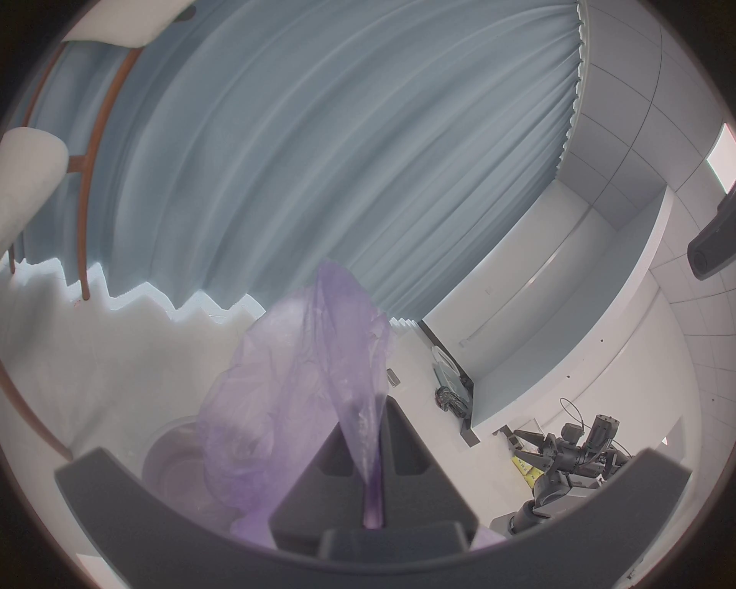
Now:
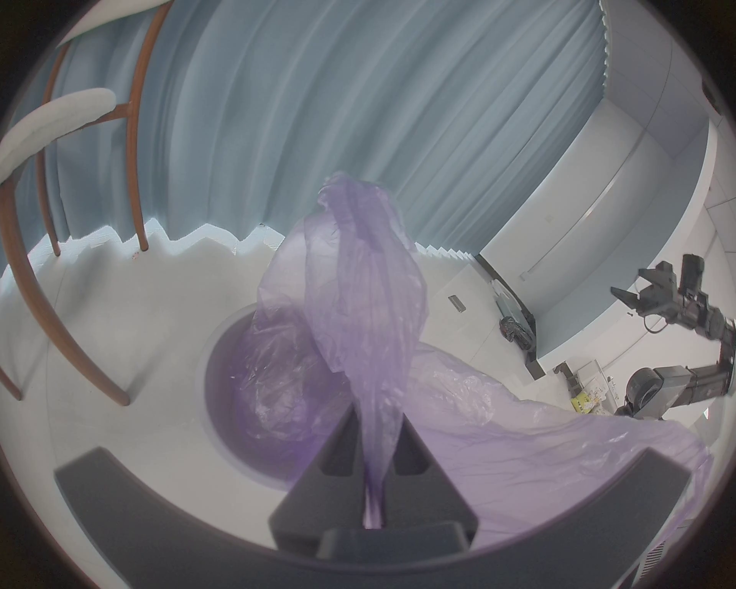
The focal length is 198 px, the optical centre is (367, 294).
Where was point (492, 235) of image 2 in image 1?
[434, 304]
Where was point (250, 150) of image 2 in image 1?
[194, 227]
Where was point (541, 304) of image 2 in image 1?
[478, 369]
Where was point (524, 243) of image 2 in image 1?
[465, 312]
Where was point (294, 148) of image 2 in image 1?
[240, 227]
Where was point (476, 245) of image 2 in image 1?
[419, 313]
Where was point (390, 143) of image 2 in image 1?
[335, 232]
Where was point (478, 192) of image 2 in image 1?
[422, 270]
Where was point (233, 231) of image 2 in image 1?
[170, 297]
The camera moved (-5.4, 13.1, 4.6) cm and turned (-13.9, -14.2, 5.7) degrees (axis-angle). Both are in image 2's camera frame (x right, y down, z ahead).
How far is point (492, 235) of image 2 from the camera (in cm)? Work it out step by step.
Same point in image 1: (434, 304)
Lens distortion: too large to triangulate
Depth ≈ 189.2 cm
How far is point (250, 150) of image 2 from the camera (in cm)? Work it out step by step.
Same point in image 1: (194, 227)
Lens distortion: too large to triangulate
Depth ≈ 37.2 cm
